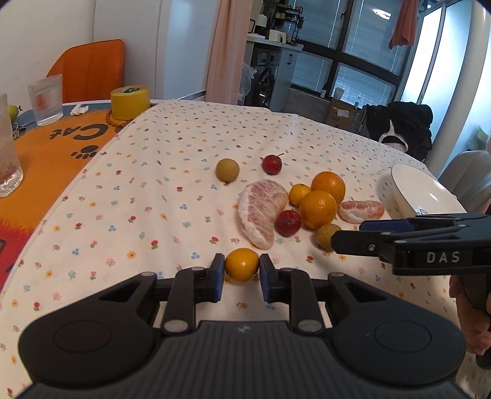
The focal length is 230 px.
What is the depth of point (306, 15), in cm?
196.2
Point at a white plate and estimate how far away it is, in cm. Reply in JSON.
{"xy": [420, 194], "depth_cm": 31.6}
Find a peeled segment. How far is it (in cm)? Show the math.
Pixel: (263, 198)
Endpoints: (238, 204), (275, 217)
Span in pixels = sqrt((275 - 238)**2 + (217 - 204)**2) = 39 px
True span ~ 3.8 cm
Depth = focal length * true span / span in pixels = 230 * 3.8 / 39 = 22.4 cm
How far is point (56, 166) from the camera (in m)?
0.239
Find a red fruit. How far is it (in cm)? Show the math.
Pixel: (288, 220)
Endpoints: (275, 223), (301, 223)
Span in pixels = 301 - 275 = 26 px
True span ~ 2.5 cm
Depth = focal length * true span / span in pixels = 230 * 2.5 / 26 = 22.1 cm
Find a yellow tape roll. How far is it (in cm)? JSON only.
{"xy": [130, 101], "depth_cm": 34.8}
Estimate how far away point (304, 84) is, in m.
2.489
